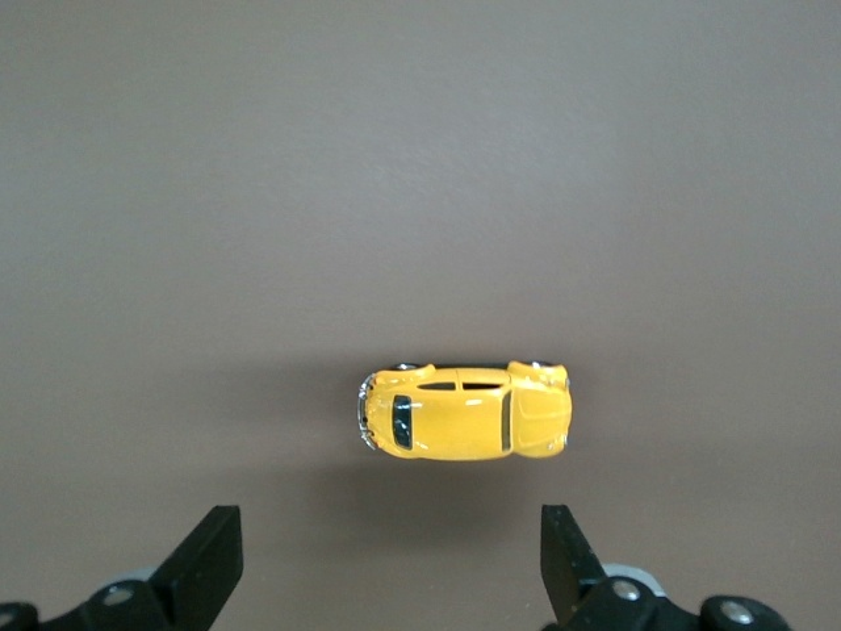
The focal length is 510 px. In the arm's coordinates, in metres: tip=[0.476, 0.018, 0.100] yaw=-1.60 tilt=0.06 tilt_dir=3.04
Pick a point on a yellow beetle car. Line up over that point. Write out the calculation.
Yellow beetle car: at (434, 410)
Where the gripper would land: (403, 428)
Offset right in the image ≈ 0.015 m
Offset up in the image ≈ 0.009 m
Image right, in the arm's axes = (cos(yaw), sin(yaw)) = (cos(-1.60), sin(-1.60)) = (-0.029, -1.000)
Image up, in the arm's axes = (-sin(yaw), cos(yaw)) = (1.000, -0.029)
Move = offset right * image right + offset up * image up = 0.015 * (-0.029, -1.000) + 0.009 * (1.000, -0.029) = (0.009, -0.015) m
New position = tip + move = (0.476, 0.018) + (0.009, -0.015) = (0.485, 0.003) m
Length of the move = sqrt(0.009^2 + (-0.015)^2) = 0.017 m
Lined up to begin with (within 0.02 m)? 0.017 < 0.02, so yes
